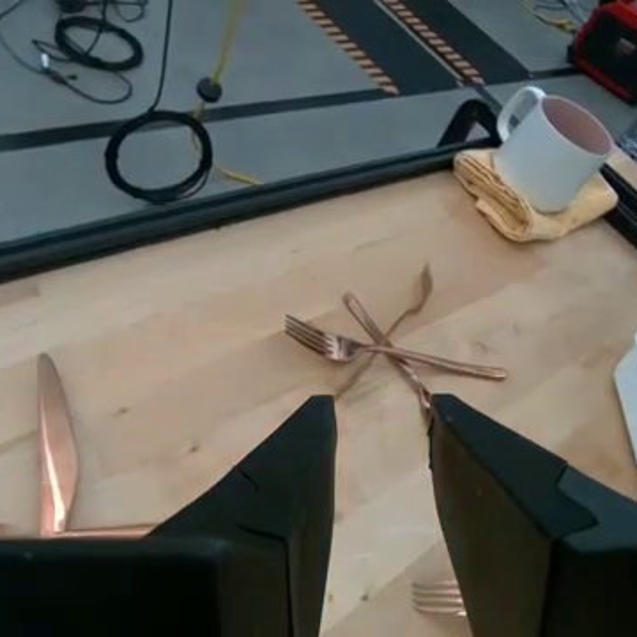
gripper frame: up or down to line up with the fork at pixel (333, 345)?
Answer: Shift down.
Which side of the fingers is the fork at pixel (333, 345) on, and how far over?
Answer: 5 millimeters left, approximately.
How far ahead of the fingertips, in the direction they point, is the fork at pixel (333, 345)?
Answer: 320 millimeters along the approach axis.
